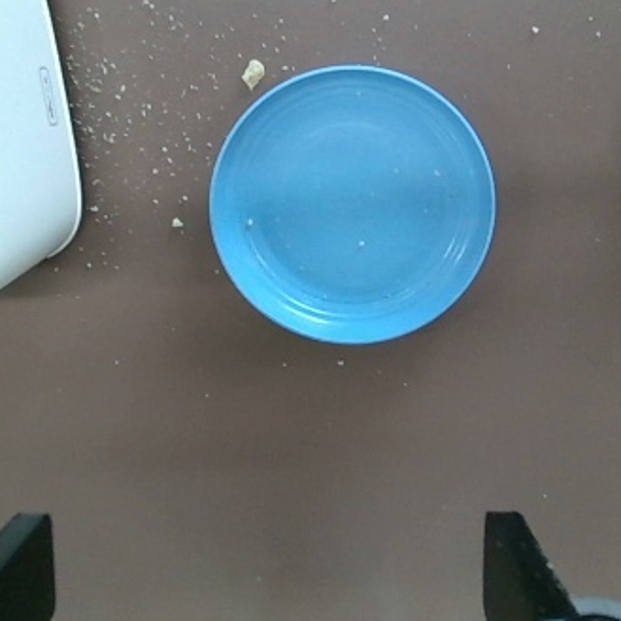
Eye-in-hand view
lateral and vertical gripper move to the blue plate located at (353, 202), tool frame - right by 0.036 m, up by 0.065 m
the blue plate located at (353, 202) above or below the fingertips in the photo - above
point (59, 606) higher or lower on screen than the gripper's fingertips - lower
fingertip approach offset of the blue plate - 0.369 m
